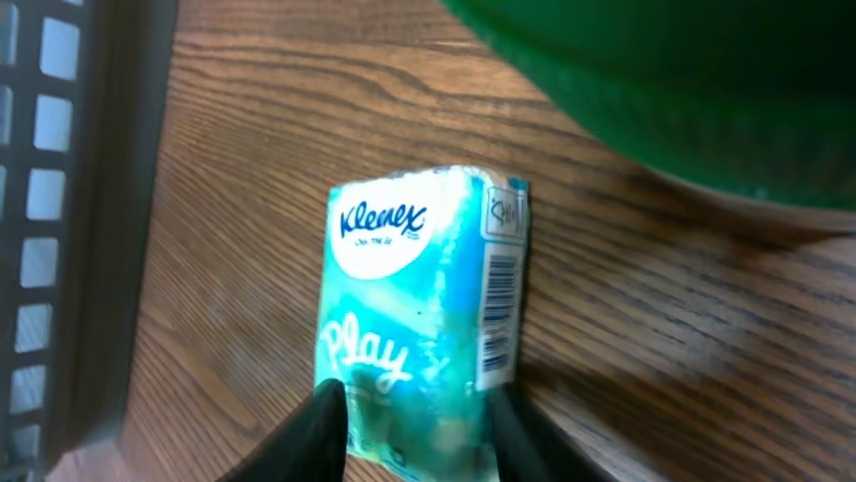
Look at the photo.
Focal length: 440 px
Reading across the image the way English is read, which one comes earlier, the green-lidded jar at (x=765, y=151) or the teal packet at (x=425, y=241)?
the teal packet

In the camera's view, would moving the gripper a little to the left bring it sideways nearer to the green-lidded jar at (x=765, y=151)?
no

